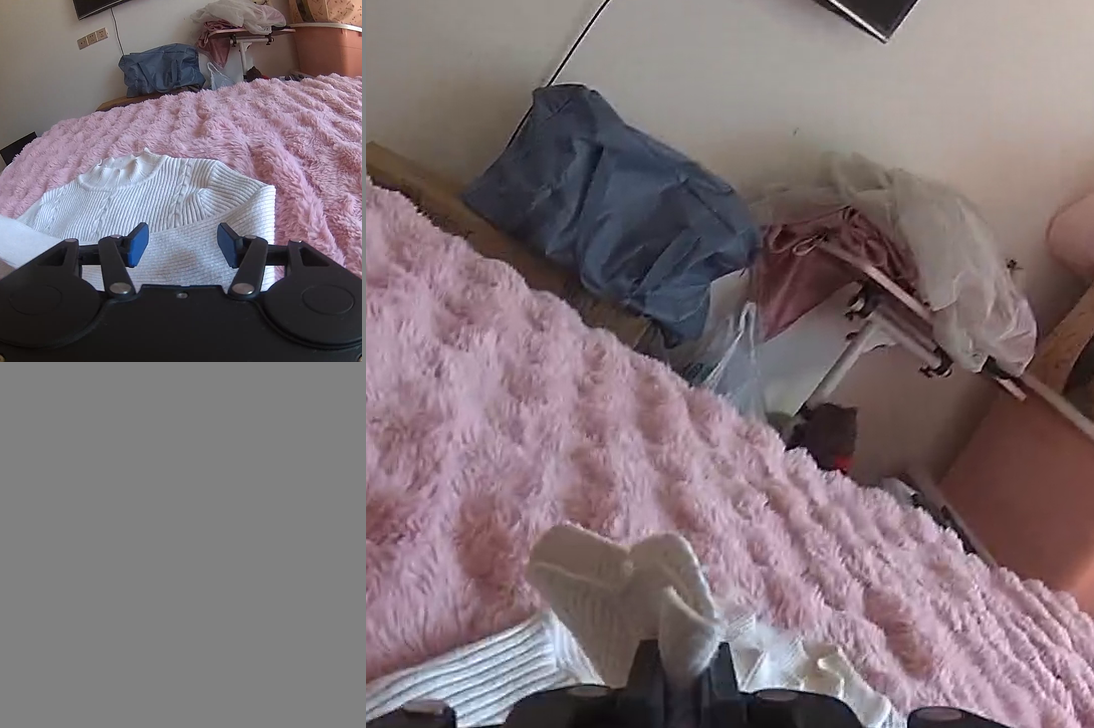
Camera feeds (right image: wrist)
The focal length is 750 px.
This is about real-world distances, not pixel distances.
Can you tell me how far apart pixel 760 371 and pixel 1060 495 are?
0.73 m

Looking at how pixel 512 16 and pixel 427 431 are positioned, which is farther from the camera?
pixel 512 16

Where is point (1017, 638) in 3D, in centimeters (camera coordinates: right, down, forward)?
(33.8, 30.6, 78.2)

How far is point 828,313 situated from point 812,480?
92.9 centimetres

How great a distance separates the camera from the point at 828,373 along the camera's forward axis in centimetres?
162.9

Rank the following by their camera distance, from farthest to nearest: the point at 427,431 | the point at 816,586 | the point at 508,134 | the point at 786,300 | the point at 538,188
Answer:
1. the point at 786,300
2. the point at 508,134
3. the point at 538,188
4. the point at 816,586
5. the point at 427,431

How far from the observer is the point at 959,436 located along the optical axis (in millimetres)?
1917

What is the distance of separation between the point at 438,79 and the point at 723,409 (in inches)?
43.05

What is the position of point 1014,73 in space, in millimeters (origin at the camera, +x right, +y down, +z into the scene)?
(684, -723, 1644)

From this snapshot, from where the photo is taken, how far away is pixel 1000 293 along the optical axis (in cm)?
135.8

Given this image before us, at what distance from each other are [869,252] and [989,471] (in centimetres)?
64.1

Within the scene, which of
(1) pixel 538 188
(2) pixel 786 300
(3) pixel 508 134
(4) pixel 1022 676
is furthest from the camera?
(2) pixel 786 300

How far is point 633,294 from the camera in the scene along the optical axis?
4.658 ft

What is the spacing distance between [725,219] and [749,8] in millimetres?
512

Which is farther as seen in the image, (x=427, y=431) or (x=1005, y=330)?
(x=1005, y=330)

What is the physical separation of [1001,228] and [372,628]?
1.78 meters

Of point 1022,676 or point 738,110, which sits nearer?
point 1022,676

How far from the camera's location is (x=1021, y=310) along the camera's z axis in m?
1.41

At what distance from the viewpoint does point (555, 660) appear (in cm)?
31.0

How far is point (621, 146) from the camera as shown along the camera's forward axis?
1350mm

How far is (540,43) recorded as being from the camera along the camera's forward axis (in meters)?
1.47

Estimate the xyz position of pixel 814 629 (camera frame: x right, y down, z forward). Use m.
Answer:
(0.059, 0.181, 0.492)

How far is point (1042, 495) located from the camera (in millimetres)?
1546
